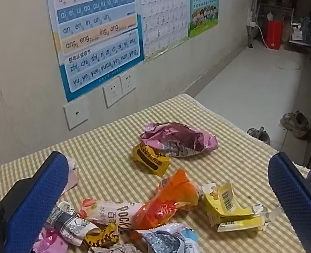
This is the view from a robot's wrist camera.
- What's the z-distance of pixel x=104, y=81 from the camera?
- ~86.0 centimeters
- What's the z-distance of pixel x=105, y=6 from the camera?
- ~73.4 centimeters
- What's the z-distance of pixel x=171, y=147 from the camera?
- ~45.3 centimeters
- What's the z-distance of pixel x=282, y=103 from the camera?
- ~138.6 centimeters
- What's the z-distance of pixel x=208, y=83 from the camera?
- ~163.9 centimeters
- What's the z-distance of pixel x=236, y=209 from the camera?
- ~32.9 centimeters
